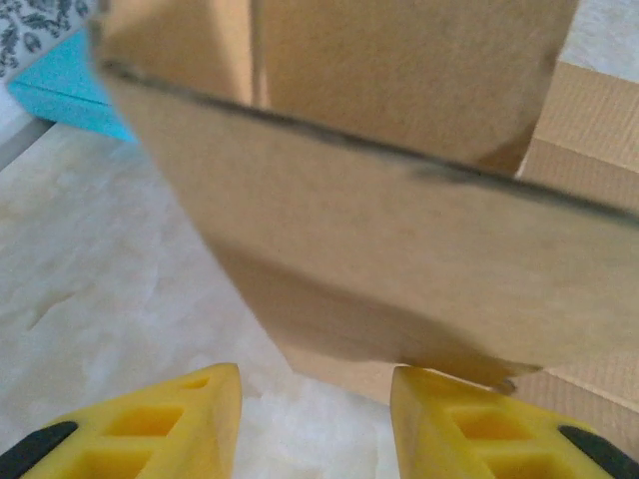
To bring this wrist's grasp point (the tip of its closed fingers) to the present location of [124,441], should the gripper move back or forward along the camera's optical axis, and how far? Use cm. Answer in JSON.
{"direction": "back", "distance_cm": 3.4}

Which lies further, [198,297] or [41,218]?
[41,218]

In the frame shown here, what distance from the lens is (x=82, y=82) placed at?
0.298 metres

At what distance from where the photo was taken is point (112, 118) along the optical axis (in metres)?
0.286

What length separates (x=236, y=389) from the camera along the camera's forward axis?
0.089 meters

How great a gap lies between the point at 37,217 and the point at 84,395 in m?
0.136

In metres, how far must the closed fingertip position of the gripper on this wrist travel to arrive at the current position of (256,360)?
0.116

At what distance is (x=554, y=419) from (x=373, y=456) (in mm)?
128

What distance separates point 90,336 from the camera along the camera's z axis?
0.213 m

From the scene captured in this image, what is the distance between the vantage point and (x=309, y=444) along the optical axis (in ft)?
0.588

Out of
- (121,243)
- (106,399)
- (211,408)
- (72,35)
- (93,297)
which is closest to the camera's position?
(211,408)

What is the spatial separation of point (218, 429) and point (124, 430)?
0.055ft

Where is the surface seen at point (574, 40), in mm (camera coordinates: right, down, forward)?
(244, -189, 362)

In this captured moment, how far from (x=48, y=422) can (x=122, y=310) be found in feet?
0.204

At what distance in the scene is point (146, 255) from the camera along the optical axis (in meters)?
0.241

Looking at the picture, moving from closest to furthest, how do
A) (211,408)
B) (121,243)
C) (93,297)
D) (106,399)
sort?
(211,408) → (106,399) → (93,297) → (121,243)

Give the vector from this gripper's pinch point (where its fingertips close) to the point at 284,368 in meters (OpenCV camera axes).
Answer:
(-0.015, 0.030, 0.106)

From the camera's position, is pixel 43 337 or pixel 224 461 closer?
pixel 224 461

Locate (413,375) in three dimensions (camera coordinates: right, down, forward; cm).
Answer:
(2.2, 2.8, 8.4)

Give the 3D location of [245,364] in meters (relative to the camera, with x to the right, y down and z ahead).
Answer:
(-0.035, 0.063, 0.201)

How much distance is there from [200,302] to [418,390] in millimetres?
168

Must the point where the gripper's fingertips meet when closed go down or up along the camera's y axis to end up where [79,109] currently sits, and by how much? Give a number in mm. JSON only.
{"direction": "up", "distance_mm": 135}

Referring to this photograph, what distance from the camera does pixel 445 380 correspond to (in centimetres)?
8.2

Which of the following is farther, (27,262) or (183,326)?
(27,262)

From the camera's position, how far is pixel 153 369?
7.93 inches

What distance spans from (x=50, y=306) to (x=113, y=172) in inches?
4.22

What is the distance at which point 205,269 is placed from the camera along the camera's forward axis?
0.234 meters
